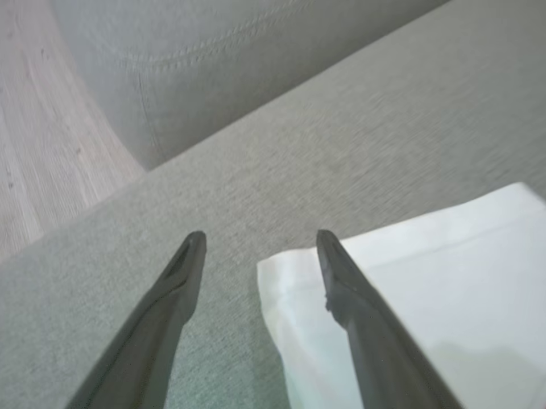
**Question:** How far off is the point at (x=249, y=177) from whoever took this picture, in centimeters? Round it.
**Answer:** 16 cm

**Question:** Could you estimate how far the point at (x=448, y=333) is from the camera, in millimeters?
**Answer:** 124 mm

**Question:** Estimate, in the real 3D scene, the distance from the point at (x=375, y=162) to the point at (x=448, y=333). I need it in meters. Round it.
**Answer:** 0.09 m

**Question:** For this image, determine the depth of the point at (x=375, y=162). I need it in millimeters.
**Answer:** 160 mm

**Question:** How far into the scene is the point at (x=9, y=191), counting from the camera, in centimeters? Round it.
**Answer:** 56 cm

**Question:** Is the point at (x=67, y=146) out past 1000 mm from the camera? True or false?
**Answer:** false

